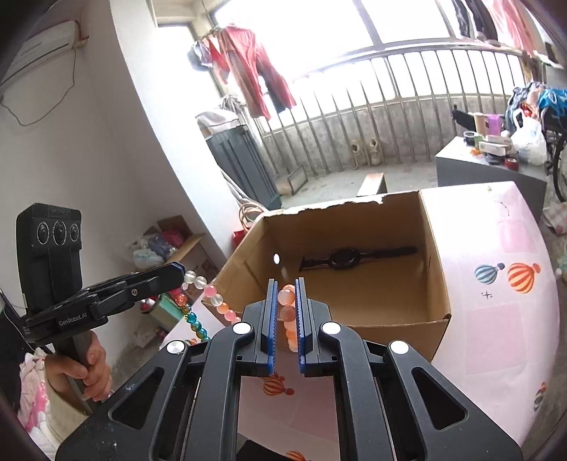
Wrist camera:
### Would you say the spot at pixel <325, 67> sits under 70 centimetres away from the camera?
No

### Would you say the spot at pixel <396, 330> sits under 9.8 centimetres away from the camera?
No

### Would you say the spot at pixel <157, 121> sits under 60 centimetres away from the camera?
No

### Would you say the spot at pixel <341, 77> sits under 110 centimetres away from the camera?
No

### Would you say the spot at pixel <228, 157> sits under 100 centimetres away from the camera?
No

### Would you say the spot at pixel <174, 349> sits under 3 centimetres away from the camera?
No

